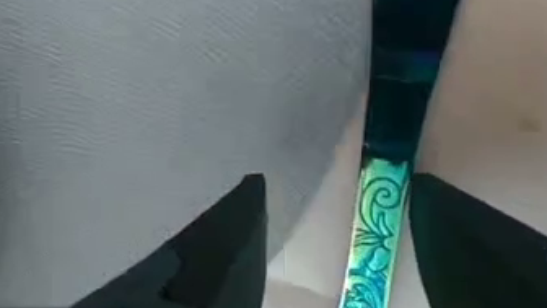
Input: I need to point straight at the teal-handled knife at <389, 150>. How much left/right, how much up/down?
Output: Jog 1.2 centimetres right and 0.6 centimetres up.
Input: If I'm looking through this camera, how far away is the teal-handled knife at <389, 150>?
Output: I'd estimate 11.5 centimetres.
